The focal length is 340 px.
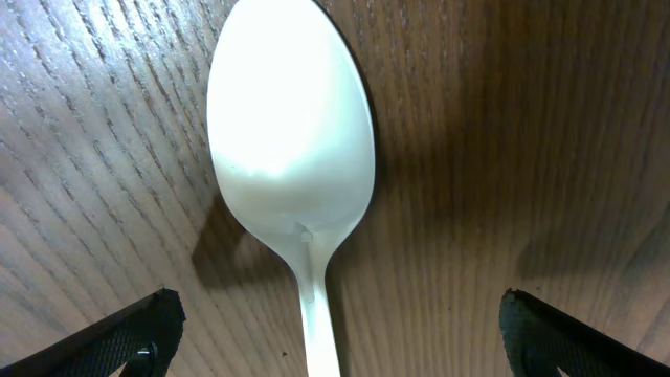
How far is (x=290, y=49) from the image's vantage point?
68mm

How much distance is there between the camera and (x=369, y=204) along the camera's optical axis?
0.090 meters

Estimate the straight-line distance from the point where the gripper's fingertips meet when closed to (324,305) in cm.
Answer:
1.3

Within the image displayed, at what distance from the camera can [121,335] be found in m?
0.071

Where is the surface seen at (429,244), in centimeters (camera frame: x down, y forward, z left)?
(1.6, 9.8, -2.7)

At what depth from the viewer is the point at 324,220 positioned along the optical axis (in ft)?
0.291

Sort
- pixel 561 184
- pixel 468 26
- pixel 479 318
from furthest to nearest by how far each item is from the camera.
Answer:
pixel 479 318
pixel 561 184
pixel 468 26

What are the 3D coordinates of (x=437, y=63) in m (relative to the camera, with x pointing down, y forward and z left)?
(-0.026, 0.071, -0.021)

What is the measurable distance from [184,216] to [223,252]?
0.015 meters

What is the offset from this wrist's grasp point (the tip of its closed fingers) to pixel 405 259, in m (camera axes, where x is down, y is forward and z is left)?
(-0.013, 0.006, -0.021)

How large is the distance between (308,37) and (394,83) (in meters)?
0.020

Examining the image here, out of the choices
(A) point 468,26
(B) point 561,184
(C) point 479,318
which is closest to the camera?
(A) point 468,26

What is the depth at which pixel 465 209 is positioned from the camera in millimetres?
92

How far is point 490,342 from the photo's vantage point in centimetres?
12.5

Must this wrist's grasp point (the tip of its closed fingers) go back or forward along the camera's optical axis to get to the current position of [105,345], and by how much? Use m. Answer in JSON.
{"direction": "back", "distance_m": 0.029}

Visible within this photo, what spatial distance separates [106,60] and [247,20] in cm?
3.1

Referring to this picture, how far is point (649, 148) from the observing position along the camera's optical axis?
0.083m

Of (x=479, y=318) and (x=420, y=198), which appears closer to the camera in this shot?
(x=420, y=198)

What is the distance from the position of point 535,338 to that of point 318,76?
0.078 meters

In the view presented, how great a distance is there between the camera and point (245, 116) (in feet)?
0.243

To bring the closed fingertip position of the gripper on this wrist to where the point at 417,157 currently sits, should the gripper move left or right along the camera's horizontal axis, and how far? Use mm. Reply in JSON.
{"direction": "right", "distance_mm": 20}

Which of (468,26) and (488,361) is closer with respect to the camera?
(468,26)

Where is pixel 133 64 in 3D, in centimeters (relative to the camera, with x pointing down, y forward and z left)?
(-2.6, 7.0, 4.2)

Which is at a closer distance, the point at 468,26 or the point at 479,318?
the point at 468,26

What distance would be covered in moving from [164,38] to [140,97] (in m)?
0.015

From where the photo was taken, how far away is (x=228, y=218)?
9.1cm

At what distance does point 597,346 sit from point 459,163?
45mm
